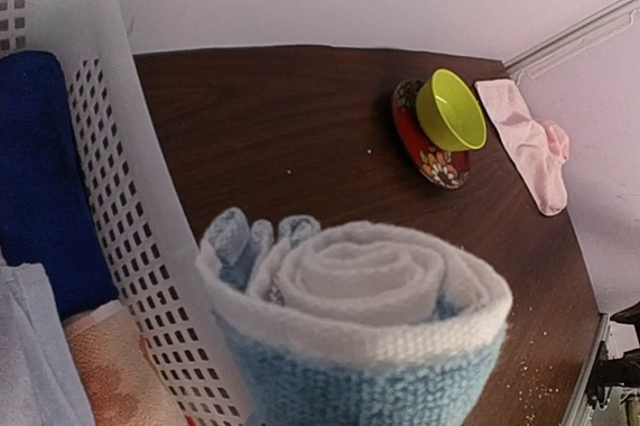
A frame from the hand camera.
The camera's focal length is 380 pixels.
Report fingertip-to-rolled light blue towel @ (355, 348) range.
1) 75 millimetres
2) 51 millimetres
3) 34 millimetres
4) 23 millimetres
Answer: 2
Tell me how far the end effector's fingertips are from the basket @ (114, 207).
1) 154 millimetres
2) 317 millimetres
Answer: 1
